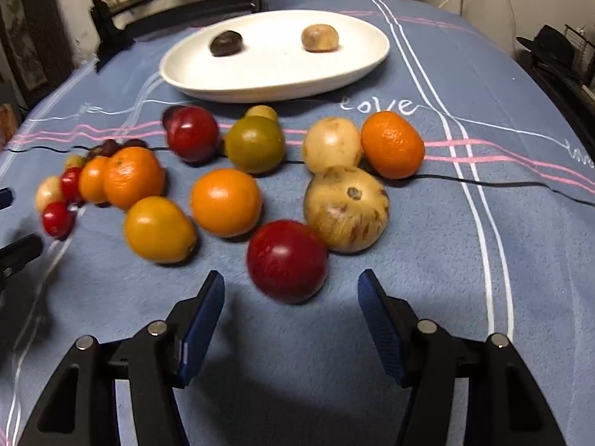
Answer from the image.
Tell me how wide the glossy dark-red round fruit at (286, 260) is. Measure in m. 0.036 m
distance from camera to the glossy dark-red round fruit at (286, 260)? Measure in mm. 106 mm
